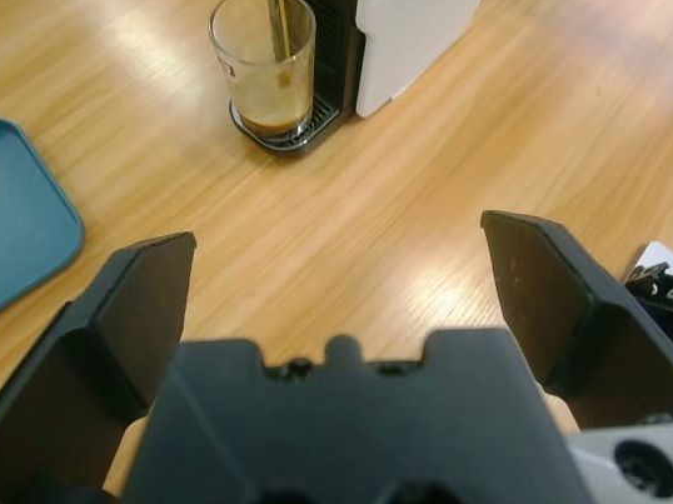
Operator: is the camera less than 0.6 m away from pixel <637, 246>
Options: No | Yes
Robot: Yes
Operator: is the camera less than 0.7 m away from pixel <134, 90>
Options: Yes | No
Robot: Yes
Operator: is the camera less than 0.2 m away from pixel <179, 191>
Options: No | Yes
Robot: No
